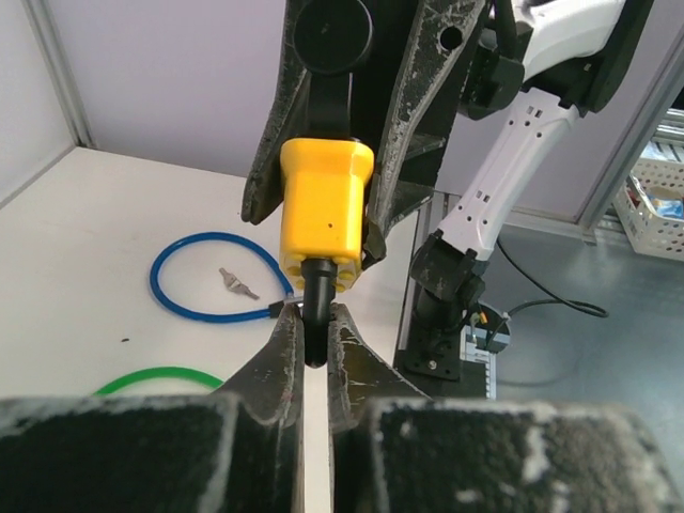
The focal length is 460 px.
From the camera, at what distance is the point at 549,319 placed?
0.68 m

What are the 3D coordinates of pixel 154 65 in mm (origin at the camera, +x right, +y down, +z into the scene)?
(-343, -348, 822)

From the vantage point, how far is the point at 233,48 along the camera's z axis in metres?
0.78

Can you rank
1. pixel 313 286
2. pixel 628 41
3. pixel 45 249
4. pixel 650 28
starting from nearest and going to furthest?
pixel 313 286
pixel 628 41
pixel 650 28
pixel 45 249

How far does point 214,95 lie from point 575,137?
24.78 inches

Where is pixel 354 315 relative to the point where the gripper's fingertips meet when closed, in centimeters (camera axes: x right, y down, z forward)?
(2.4, 6.7, 50.9)

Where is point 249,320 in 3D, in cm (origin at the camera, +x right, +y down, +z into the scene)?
(-13.0, 8.9, 63.6)

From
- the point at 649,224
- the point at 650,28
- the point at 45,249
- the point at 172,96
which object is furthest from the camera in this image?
the point at 172,96

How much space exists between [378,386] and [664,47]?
79.2cm

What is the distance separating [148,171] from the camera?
0.87 metres

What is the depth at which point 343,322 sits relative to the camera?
0.12 meters

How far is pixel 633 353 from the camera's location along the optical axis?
0.65 metres

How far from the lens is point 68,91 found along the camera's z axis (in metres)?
0.88

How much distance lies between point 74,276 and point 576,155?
0.82 metres

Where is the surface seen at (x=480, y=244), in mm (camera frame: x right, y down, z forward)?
(156, -14, 528)

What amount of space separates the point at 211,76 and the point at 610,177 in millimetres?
710

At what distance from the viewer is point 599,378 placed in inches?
24.14

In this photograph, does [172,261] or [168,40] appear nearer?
[172,261]

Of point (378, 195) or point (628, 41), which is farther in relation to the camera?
point (628, 41)

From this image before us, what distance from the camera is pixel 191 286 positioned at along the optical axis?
0.68 metres

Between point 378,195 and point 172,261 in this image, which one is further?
point 172,261

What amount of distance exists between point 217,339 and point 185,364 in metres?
0.05

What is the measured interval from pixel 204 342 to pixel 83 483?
60.9 centimetres

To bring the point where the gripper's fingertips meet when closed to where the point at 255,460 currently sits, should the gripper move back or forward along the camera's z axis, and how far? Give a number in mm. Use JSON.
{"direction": "back", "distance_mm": 106}

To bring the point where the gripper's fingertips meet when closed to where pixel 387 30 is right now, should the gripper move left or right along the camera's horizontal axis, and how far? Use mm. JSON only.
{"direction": "right", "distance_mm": 23}

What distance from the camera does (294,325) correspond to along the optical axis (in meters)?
0.12

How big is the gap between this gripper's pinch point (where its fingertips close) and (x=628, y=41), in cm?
44.6
